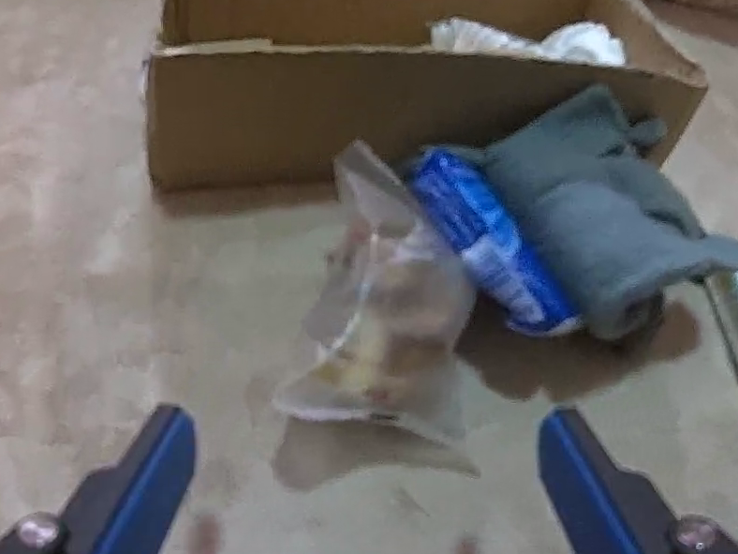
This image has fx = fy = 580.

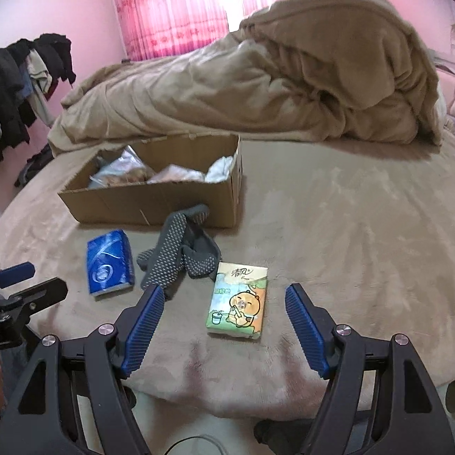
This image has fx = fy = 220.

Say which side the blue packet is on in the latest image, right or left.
Left.
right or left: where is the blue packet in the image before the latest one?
Right.
